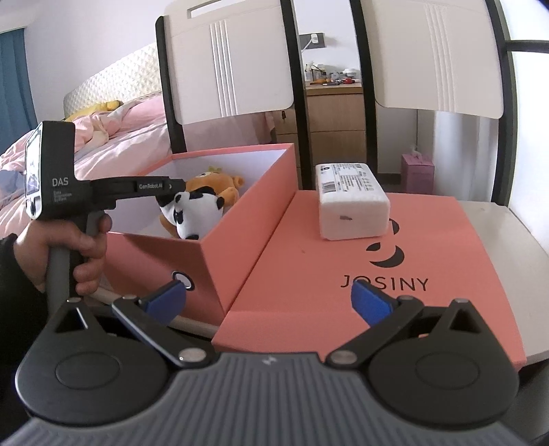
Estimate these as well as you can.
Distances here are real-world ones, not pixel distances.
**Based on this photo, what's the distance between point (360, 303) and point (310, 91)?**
approx 0.907 m

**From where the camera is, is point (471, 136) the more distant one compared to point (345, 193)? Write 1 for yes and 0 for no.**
1

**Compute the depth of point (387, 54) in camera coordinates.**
It's about 0.357 m away.

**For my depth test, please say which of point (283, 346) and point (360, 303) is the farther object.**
Farther: point (283, 346)

